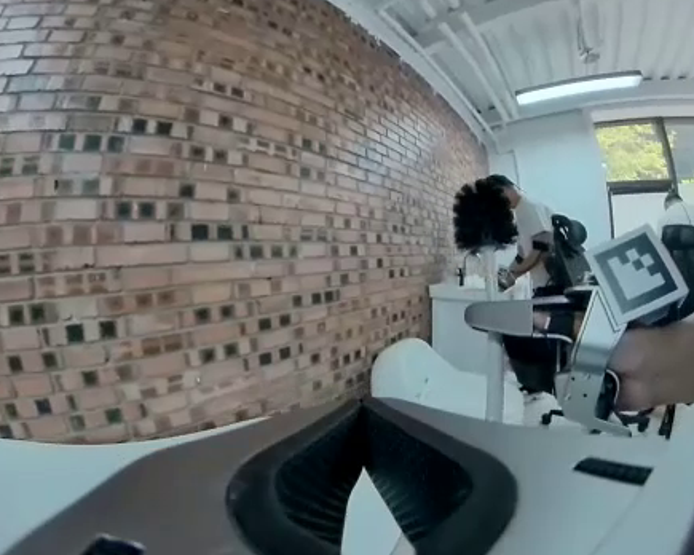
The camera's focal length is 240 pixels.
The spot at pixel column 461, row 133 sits 2054 mm from the camera.
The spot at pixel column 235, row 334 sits 722 mm from the camera.
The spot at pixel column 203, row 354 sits 652 mm from the camera.
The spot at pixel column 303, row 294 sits 901 mm from the camera.
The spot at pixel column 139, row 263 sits 531 mm from the camera.
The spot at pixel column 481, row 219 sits 255 mm from the camera.
